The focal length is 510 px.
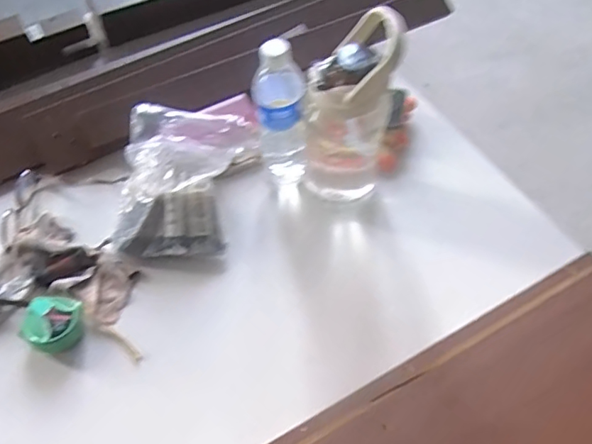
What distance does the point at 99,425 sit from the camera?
0.591m

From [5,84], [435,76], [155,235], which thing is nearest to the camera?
[155,235]

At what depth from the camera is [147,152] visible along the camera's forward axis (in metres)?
0.716

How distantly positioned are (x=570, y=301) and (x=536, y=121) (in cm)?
165.2

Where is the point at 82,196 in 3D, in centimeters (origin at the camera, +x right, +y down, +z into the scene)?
(-32.0, -3.8, 77.2)

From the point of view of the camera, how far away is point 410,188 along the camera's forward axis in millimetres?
801

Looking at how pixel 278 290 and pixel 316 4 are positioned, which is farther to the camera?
pixel 316 4

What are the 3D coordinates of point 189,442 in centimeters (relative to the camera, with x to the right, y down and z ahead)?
(-12.2, 25.2, 58.6)

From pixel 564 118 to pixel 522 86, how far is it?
0.227m

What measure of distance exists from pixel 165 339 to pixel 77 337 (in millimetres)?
106

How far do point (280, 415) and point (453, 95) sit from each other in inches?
73.35

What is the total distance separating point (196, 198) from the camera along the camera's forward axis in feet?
2.268

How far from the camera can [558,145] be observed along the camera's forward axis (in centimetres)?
201.0

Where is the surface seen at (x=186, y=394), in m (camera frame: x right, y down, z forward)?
(-0.131, 0.207, 0.615)

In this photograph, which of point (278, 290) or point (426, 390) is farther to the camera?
point (278, 290)

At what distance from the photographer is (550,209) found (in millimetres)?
1970

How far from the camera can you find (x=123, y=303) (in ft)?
2.207

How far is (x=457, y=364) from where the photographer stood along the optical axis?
60.4 centimetres

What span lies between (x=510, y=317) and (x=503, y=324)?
1.4 centimetres

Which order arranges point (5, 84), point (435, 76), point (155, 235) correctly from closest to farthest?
point (155, 235), point (5, 84), point (435, 76)

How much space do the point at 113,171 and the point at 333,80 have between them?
0.392 m

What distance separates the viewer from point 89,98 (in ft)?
2.659

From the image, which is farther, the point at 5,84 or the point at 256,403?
the point at 5,84
